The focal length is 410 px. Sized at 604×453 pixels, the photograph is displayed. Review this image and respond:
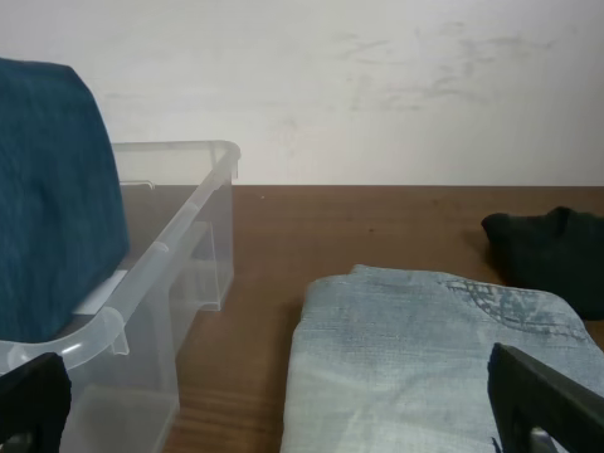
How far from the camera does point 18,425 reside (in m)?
0.07

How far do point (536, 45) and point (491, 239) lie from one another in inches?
10.09

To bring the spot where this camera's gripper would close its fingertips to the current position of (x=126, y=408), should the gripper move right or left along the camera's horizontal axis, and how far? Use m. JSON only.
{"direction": "left", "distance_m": 0.095}

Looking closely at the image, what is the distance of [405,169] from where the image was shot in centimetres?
61.3

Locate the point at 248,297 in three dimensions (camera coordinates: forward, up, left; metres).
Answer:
(0.401, -0.070, 0.054)

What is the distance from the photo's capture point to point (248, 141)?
2.007 feet

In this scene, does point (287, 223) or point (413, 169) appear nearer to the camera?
point (287, 223)

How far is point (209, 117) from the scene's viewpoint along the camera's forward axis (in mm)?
597

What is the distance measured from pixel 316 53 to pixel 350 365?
423 mm

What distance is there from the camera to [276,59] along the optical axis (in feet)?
1.81

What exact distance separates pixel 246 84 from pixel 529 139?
394 mm

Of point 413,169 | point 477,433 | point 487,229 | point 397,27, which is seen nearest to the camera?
point 477,433

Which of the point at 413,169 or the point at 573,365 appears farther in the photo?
the point at 413,169

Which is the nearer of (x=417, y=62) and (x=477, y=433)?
(x=477, y=433)

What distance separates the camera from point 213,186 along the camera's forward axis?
30.7cm

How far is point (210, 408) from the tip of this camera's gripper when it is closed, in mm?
224

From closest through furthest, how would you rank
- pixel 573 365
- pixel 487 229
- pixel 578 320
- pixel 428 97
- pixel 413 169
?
pixel 573 365 < pixel 578 320 < pixel 487 229 < pixel 428 97 < pixel 413 169

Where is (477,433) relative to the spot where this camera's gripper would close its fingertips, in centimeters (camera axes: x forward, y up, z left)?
(13.3, -7.6, -10.3)

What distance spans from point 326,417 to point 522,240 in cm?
29.1

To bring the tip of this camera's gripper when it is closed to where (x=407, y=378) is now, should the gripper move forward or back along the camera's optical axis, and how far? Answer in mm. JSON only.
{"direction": "forward", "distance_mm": 165}

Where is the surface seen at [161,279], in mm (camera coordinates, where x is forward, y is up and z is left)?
(239, -32, 85)

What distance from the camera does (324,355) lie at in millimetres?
276

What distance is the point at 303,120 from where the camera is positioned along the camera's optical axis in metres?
0.59

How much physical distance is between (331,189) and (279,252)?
0.612 ft

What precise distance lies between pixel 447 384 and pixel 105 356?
0.20m

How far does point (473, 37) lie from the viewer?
20.65 inches

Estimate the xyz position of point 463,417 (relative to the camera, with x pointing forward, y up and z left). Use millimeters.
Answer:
(236, -106, -89)
